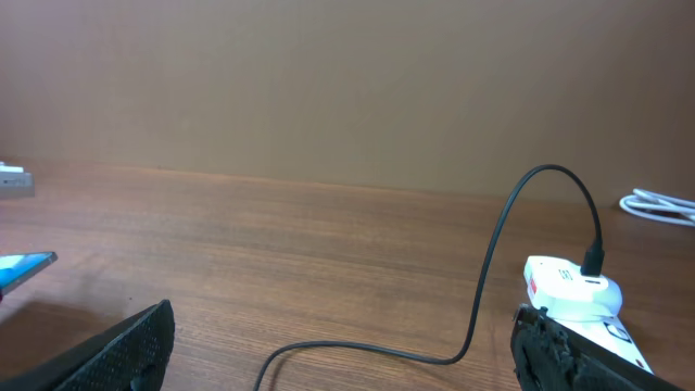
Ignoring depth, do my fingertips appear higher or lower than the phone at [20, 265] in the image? lower
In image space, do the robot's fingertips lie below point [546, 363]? no
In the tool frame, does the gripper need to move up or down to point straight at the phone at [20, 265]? down
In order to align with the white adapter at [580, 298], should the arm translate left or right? right
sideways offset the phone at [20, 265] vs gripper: 312 millimeters to the left
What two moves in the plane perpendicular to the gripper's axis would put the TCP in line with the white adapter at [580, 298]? 202 millimeters to the right and 134 millimeters down
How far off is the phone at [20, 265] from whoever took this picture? 335 millimeters
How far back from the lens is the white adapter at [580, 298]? 299 millimeters
